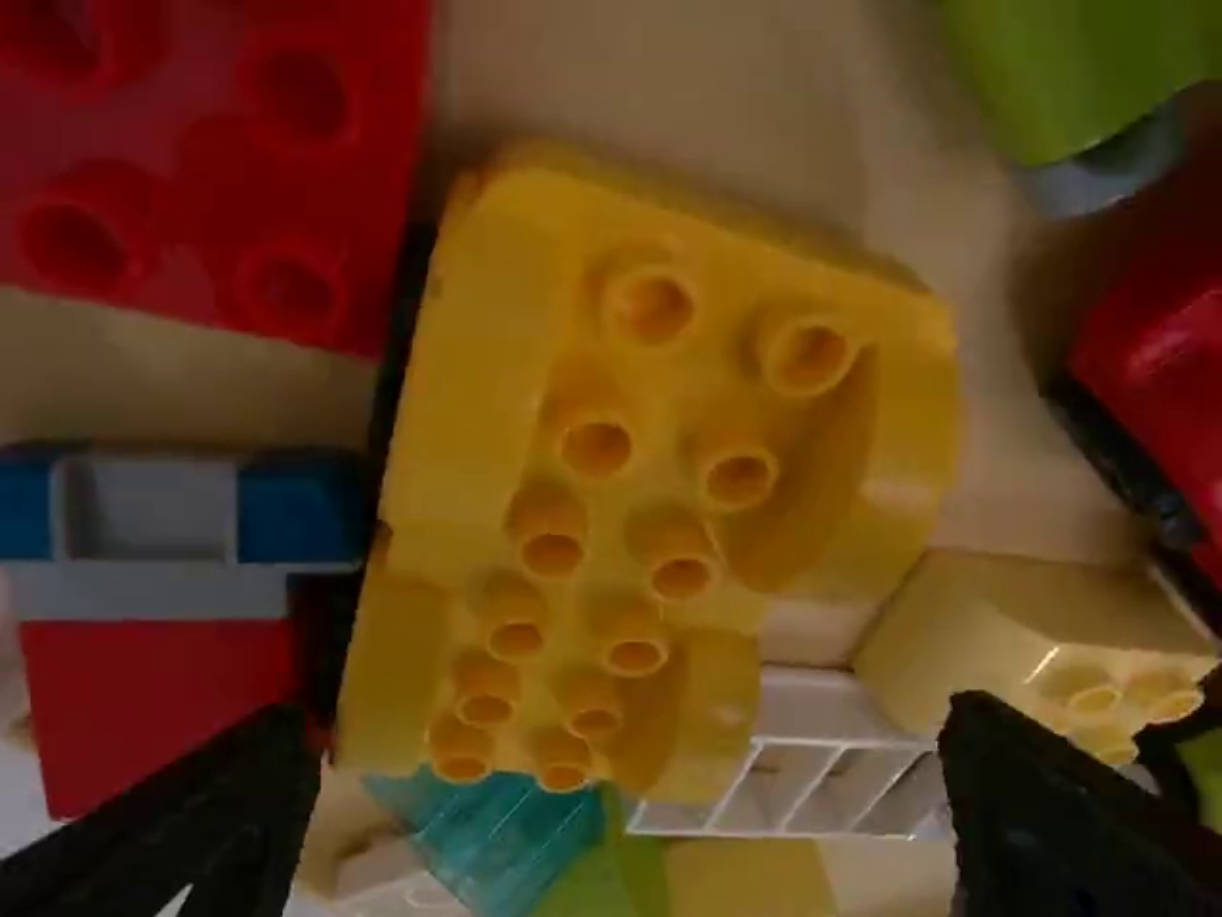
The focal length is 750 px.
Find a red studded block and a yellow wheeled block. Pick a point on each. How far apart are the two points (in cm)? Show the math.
Red studded block: pixel (205, 153), depth ≈ 6.0 cm
Yellow wheeled block: pixel (676, 419), depth ≈ 8.0 cm
Offset in the image plane ≈ 4.5 cm
Depth offset = 8.0 − 6.0 = 2.0 cm
Straight-line distance = √(offset in the image plane² + depth offset²) = √(4.5² + 2.0²) = 4.9 cm
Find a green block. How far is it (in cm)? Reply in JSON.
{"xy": [1062, 71], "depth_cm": 6.6}
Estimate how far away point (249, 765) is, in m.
0.078
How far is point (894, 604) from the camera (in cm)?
13.4
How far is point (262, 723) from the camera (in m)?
0.083
